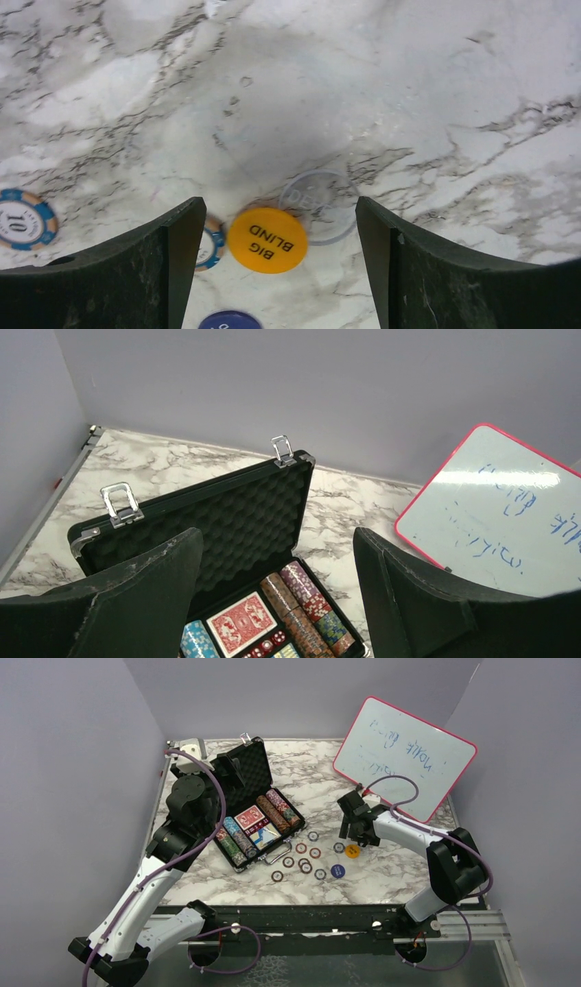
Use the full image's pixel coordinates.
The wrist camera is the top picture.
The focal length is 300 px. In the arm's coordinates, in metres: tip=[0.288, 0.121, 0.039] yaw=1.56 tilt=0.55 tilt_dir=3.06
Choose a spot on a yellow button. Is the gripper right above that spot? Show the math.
Yellow button: pixel (267, 240)
Going straight down, the gripper lands at: (281, 184)
Error right in the picture: about -0.010 m
Error up in the picture: about -0.034 m
Picture right, in the arm's axes = (cos(yaw), sin(yaw)) = (cos(1.56), sin(1.56)) = (0.011, 1.000)
Picture up, in the arm's axes = (-sin(yaw), cos(yaw)) = (-1.000, 0.011)
Move = error right * picture right + error up * picture up = -0.010 * (0.011, 1.000) + (-0.034) * (-1.000, 0.011) = (0.034, -0.010) m
Target = tip + move = (0.288, 0.121) + (0.034, -0.010) = (0.322, 0.111) m
Distance to move = sqrt(0.034^2 + (-0.010)^2) = 0.035 m
Lined up (within 0.02 m)? 0.035 >= 0.02, so no
